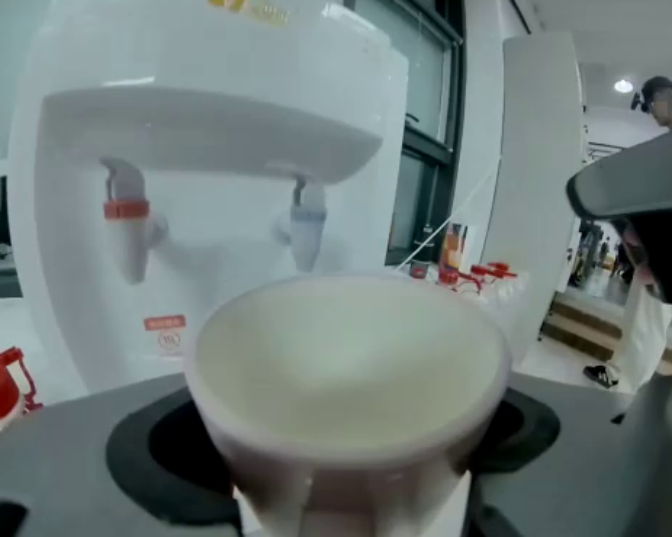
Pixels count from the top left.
Where in the image can you see the dispenser? 212,150
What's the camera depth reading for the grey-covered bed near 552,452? I can't find the grey-covered bed in this picture.
Check whether the camera can see a blue-grey tap. (yes/no) Yes.
